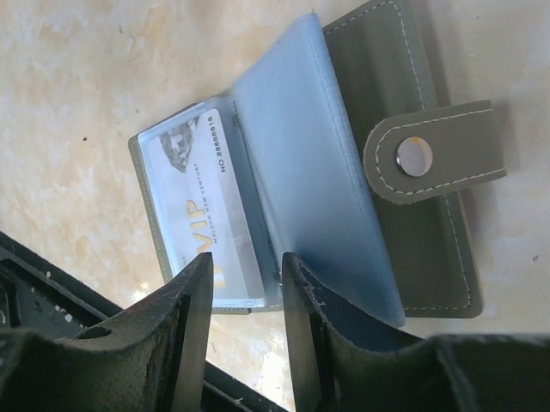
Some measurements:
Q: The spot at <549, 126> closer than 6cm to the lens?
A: No.
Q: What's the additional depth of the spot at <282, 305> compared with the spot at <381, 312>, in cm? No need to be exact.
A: 6
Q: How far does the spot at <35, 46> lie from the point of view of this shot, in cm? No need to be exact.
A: 26
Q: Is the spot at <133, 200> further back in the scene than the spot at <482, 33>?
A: Yes.
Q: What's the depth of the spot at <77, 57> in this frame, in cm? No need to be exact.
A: 23
